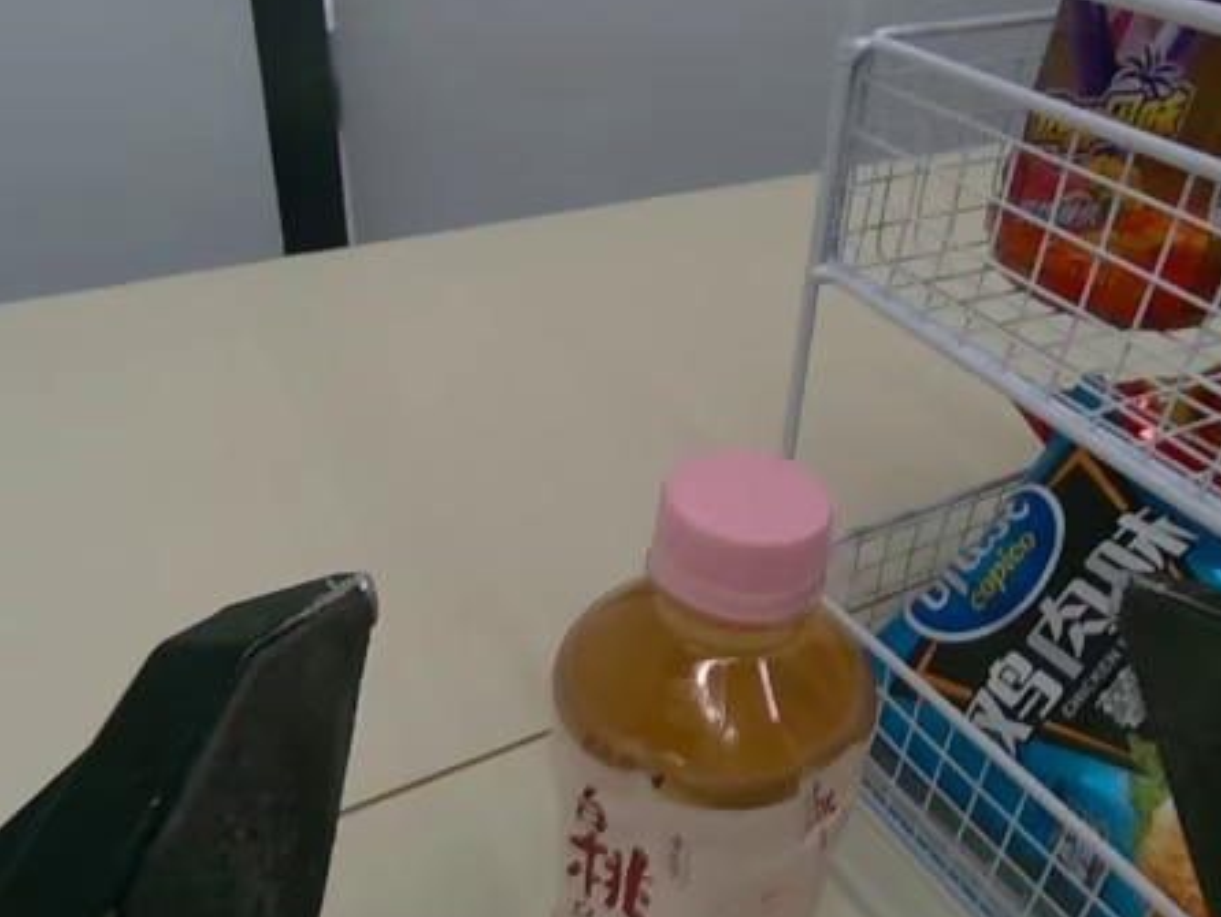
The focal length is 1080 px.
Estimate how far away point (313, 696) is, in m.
0.085
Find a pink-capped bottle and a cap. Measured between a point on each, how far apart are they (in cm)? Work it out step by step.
Pink-capped bottle: pixel (715, 702), depth: about 18.3 cm
Cap: pixel (746, 518), depth: about 17.6 cm
Gap across the image: about 3.2 cm
Depth gap = 18.3 - 17.6 = 0.7 cm
Distance = sqrt(gap across the image^2 + depth gap^2) = sqrt(3.2^2 + 0.7^2) = 3.3 cm
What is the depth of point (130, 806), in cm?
6.2
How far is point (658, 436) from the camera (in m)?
0.476
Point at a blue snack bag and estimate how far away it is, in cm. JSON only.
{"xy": [1014, 633], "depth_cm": 27.6}
